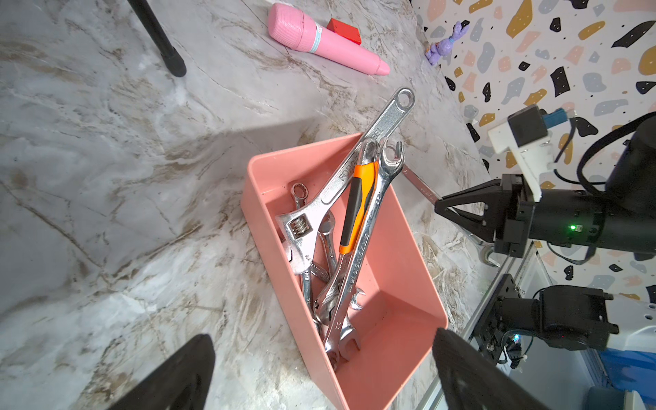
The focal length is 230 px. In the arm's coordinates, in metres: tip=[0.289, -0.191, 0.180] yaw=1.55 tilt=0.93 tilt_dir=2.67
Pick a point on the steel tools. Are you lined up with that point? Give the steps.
Steel tools: pixel (308, 219)
Spot straight below the gripper: (241, 316)
Error right in the image ≈ 0.053 m
Error up in the image ≈ 0.092 m
Image right, in the arm's axes = (cos(yaw), sin(yaw)) = (cos(1.55), sin(1.55)) = (0.021, 1.000)
Image up, in the arm's axes = (-sin(yaw), cos(yaw)) = (-1.000, 0.021)
Move = error right * image right + error up * image up = 0.053 * (0.021, 1.000) + 0.092 * (-1.000, 0.021) = (-0.091, 0.055) m
Target = tip + move = (0.289, -0.191) + (-0.091, 0.055) = (0.198, -0.136) m
Distance to move = sqrt((-0.091)^2 + 0.055^2) = 0.106 m
Lined up (within 0.02 m)? 0.106 >= 0.02, so no
